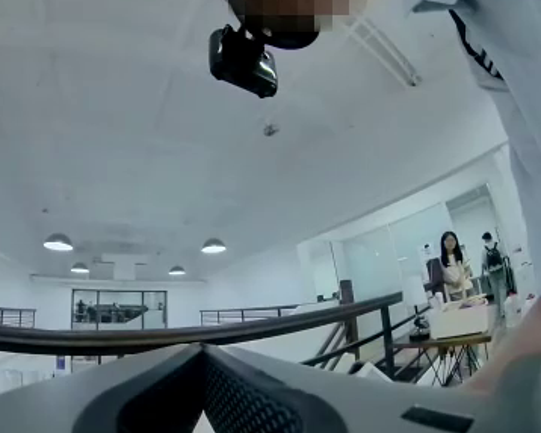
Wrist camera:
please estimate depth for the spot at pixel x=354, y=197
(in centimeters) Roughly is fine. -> 341 cm.
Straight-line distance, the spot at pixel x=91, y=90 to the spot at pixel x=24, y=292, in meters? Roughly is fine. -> 6.04 m.
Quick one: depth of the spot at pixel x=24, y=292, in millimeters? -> 3670 mm.
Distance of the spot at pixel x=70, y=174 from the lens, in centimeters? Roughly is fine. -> 296 cm.
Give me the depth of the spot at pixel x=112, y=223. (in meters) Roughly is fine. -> 4.61 m.
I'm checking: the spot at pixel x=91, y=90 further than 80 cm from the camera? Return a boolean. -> True
